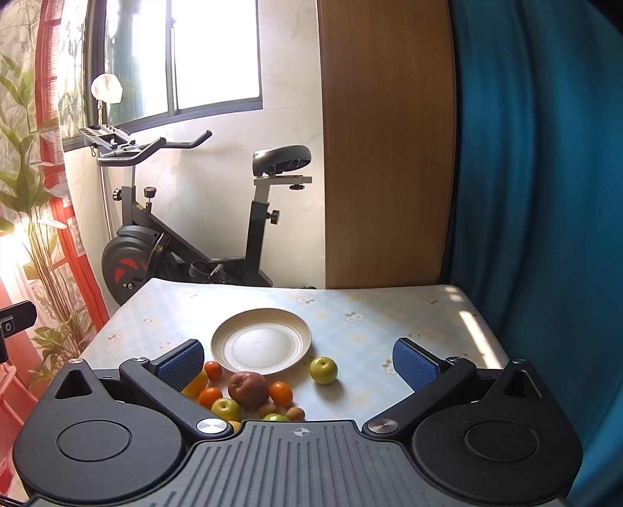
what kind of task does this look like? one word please sorting
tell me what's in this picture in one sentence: a black two-fingered gripper is over a table with a pale checked cloth, a plate and a bunch of fruit, with an exercise bike by the window behind it.
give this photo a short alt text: robot gripper facing a table with fruit and an empty plate, with an exercise bike behind.
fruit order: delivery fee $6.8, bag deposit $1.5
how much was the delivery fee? $6.8
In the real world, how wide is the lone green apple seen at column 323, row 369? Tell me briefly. I'd say 48 mm.
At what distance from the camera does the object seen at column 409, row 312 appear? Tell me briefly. Estimated at 646 mm.
